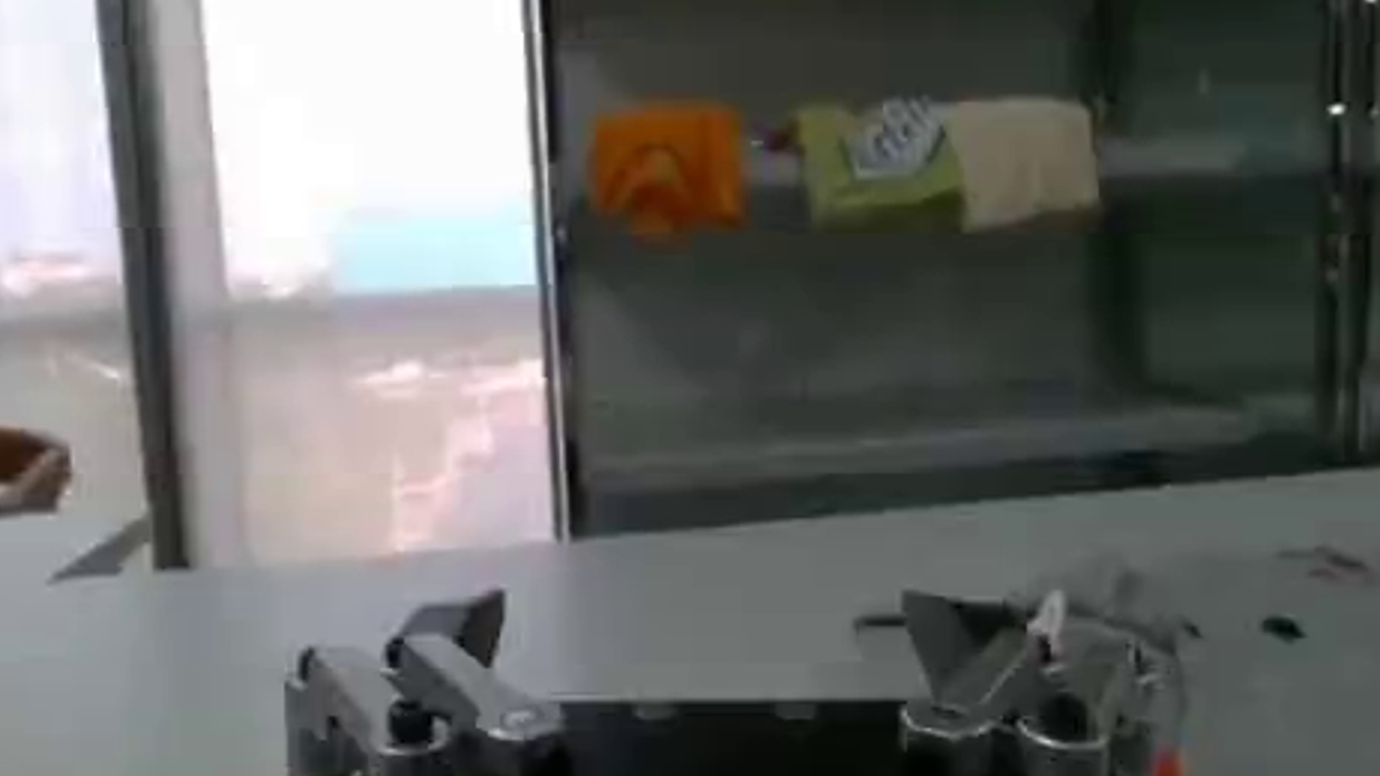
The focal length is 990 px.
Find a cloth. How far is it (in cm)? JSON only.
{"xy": [666, 151], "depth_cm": 116.3}
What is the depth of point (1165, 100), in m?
1.496
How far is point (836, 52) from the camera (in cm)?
159.1
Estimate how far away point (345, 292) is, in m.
1.727
